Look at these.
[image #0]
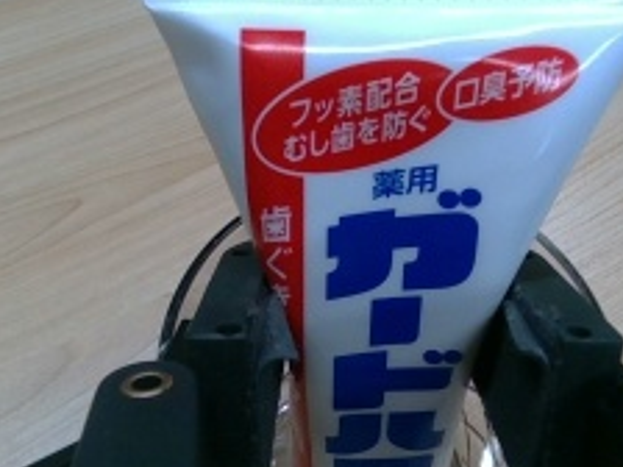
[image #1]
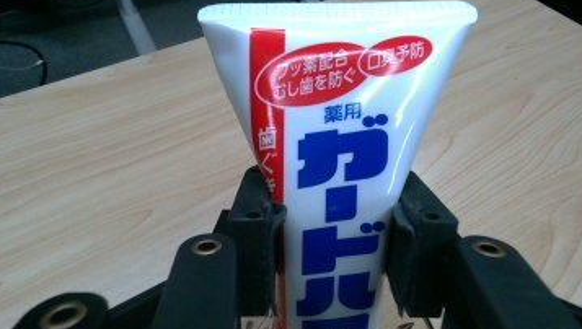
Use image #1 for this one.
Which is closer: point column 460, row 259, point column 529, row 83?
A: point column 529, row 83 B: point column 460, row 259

B

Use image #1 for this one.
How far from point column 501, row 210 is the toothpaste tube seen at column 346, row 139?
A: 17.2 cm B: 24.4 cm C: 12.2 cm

B

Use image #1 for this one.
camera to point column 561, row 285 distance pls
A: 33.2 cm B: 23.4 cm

B

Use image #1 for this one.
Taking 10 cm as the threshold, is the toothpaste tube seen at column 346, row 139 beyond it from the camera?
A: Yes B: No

B

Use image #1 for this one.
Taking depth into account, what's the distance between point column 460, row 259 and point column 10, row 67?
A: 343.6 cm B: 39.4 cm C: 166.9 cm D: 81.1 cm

C

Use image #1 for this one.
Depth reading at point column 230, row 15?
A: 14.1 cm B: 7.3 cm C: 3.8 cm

B

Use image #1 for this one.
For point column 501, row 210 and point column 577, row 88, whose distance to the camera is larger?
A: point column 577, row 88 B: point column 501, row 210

A

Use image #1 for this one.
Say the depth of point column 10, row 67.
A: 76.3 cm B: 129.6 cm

B

